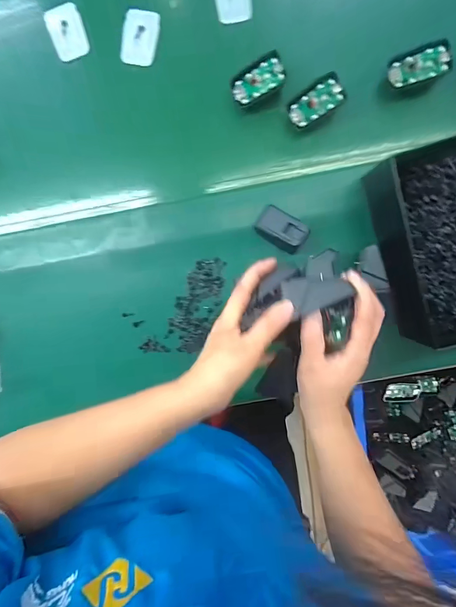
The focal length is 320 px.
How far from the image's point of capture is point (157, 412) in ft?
0.89

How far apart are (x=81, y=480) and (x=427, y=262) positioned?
40.6 centimetres

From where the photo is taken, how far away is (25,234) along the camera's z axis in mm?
440

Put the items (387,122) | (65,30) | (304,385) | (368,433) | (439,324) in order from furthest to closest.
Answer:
(368,433)
(387,122)
(65,30)
(439,324)
(304,385)

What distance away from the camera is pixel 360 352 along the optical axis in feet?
0.96

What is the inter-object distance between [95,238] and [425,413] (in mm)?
686

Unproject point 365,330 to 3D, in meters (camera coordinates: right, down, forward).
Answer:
(0.123, 0.024, 0.288)

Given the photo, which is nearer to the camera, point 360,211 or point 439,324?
point 439,324

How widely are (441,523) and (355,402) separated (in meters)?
0.38

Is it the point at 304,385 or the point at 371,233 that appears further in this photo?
the point at 371,233

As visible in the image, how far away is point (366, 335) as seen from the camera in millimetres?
290

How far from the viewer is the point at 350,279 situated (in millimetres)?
286

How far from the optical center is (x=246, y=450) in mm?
388

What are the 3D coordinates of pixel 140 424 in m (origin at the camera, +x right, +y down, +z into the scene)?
(-0.073, 0.101, 0.267)

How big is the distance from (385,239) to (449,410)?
0.48 metres

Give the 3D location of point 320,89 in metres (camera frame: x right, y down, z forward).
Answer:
(0.116, -0.268, 0.408)

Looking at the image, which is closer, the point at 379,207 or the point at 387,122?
the point at 379,207

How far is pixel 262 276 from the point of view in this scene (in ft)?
1.04

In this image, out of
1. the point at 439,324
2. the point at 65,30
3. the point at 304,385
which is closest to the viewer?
the point at 304,385

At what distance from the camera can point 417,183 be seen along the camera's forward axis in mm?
386

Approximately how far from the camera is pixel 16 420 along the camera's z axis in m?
0.46

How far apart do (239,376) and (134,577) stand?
0.493ft

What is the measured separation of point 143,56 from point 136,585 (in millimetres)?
559
